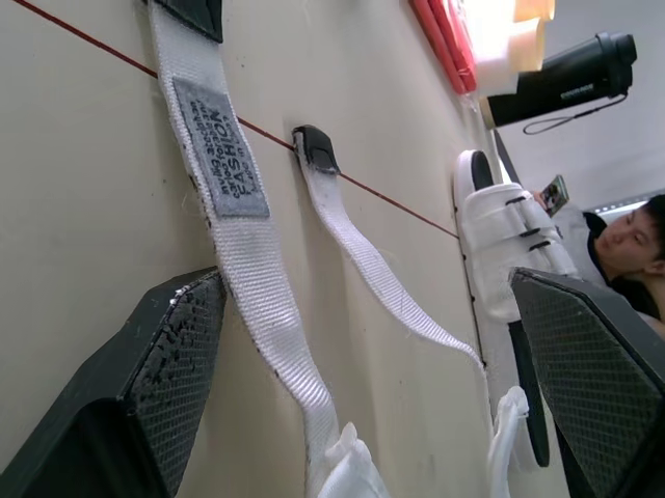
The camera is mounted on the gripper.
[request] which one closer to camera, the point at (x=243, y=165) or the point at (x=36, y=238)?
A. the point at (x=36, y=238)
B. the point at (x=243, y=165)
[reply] A. the point at (x=36, y=238)
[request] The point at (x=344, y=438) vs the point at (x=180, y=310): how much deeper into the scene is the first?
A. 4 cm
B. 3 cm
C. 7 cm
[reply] B. 3 cm
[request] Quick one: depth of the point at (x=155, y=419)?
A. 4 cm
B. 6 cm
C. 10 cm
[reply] B. 6 cm
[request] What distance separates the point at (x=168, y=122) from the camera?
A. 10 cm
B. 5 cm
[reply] A. 10 cm
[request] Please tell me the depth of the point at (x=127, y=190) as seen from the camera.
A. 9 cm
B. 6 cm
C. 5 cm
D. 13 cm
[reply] A. 9 cm
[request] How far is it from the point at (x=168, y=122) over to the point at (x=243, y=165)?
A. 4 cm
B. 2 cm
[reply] B. 2 cm
